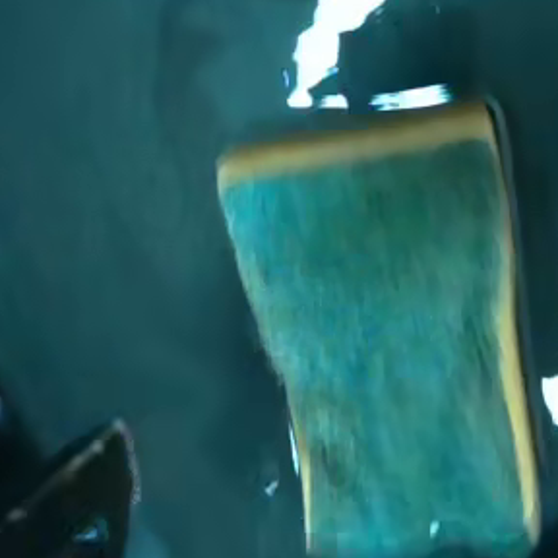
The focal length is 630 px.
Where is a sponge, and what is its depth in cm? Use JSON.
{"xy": [365, 210], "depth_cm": 12.0}
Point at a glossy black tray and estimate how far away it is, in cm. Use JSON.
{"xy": [33, 59], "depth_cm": 14.4}
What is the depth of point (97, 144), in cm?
14.8
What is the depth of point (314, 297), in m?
0.125
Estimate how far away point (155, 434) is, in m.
0.167
